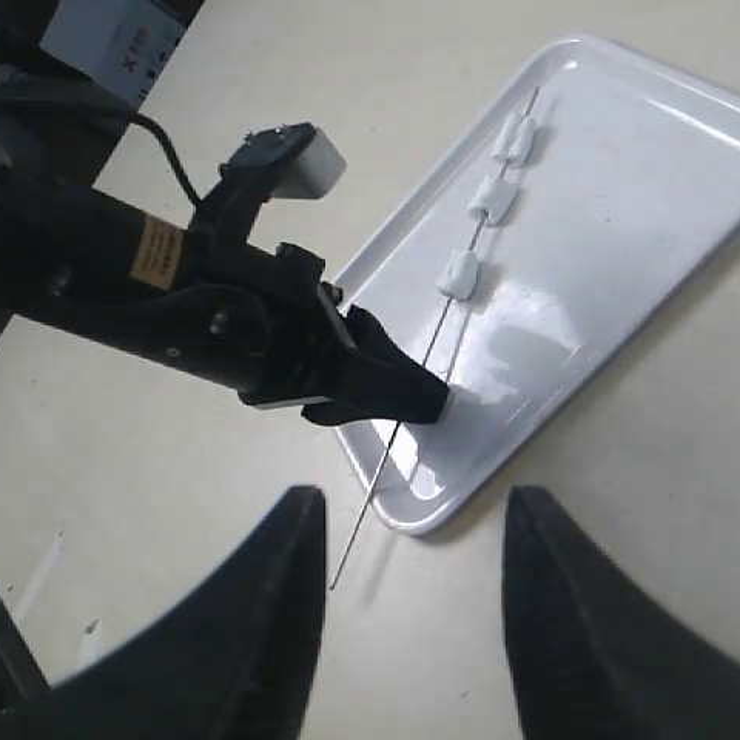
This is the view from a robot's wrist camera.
In the photo, the tray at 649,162 is found to the right of the gripper.
Relative to where the jaws point in the wrist view, the tray is 2.1cm up.
The gap between the jaw tips and the metal skewer at 386,454 is about 28.0cm.
The axial distance from the jaws to the tray is 27.7cm.
